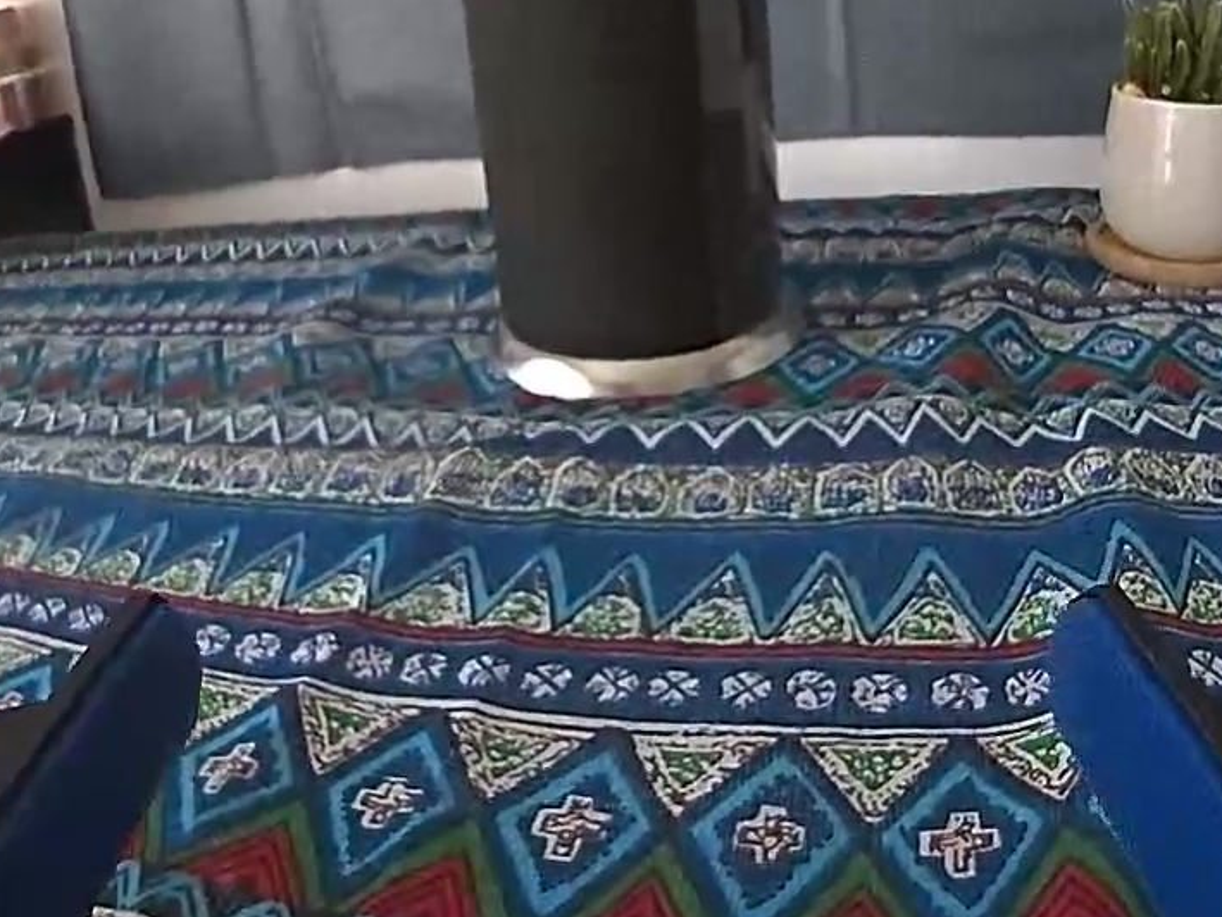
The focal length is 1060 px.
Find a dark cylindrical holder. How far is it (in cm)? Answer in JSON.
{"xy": [617, 14], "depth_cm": 32.1}
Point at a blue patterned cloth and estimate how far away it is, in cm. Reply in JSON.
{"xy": [617, 909], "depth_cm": 16.2}
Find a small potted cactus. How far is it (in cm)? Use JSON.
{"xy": [1183, 140], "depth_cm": 37.9}
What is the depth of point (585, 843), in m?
0.18
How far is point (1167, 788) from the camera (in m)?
0.08
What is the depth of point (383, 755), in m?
0.20
